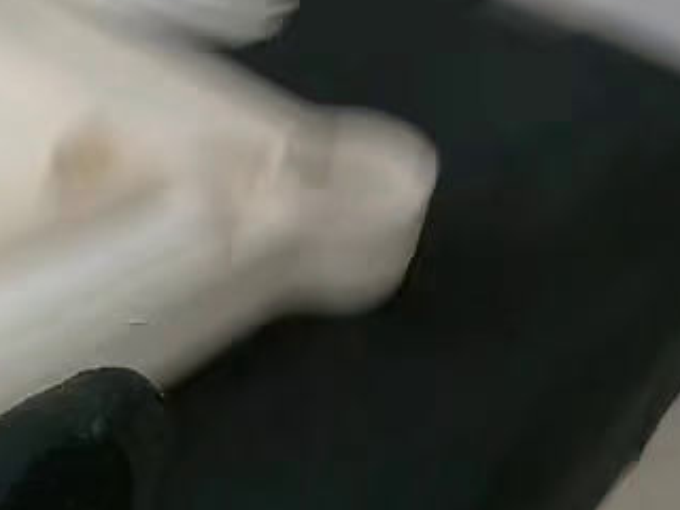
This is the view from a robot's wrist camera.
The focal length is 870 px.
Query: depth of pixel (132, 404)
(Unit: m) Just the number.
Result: 0.092
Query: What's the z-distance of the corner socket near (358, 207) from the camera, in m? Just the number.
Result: 0.295
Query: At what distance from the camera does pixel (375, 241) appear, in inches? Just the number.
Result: 12.0
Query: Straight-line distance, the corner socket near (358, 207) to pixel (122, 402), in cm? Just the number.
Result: 21.0
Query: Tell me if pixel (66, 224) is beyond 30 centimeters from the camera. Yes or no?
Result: No
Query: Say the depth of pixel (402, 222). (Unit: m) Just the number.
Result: 0.305
